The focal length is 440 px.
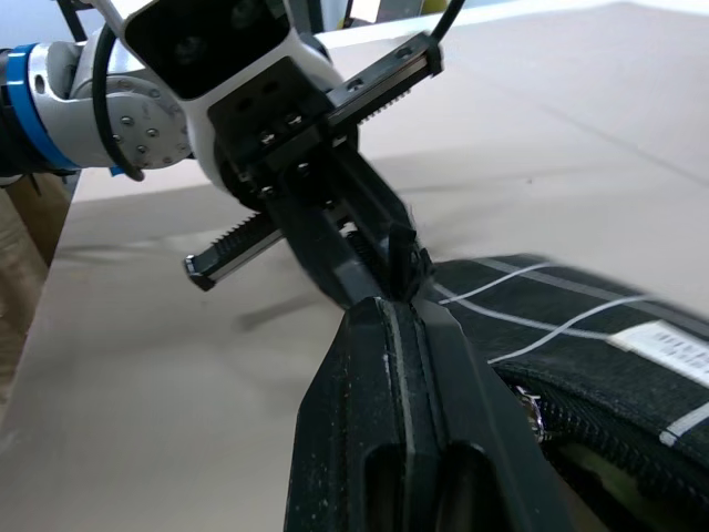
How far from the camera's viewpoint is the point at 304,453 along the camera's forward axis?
0.058 metres

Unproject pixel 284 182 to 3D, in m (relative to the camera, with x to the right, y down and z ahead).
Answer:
(-0.021, -0.027, 0.145)

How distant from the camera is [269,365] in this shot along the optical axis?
18.5 cm

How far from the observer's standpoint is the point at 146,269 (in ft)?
0.818

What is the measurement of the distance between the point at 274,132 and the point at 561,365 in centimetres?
10.9

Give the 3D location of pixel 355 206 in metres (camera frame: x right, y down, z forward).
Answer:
(0.002, -0.019, 0.142)

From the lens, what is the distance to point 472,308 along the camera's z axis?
0.152 metres

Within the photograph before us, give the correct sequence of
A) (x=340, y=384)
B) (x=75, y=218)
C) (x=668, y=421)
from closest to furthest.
(x=340, y=384) → (x=668, y=421) → (x=75, y=218)

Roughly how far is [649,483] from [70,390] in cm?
20.6

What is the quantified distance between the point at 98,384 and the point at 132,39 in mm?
140

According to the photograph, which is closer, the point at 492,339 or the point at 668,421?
the point at 668,421

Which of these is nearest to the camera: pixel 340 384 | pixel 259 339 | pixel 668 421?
pixel 340 384

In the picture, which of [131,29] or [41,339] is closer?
[131,29]

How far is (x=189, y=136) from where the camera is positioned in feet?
0.512

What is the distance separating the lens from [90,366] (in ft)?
0.641

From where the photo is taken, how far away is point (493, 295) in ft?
0.514

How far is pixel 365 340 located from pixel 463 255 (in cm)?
16.7

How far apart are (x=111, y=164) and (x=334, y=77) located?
0.461 ft

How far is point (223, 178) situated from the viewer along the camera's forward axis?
0.537 feet

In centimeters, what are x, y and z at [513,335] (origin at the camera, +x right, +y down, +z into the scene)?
(4.9, 2.1, 12.9)

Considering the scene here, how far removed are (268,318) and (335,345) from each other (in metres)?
0.135

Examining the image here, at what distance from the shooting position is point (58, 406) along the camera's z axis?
180 mm
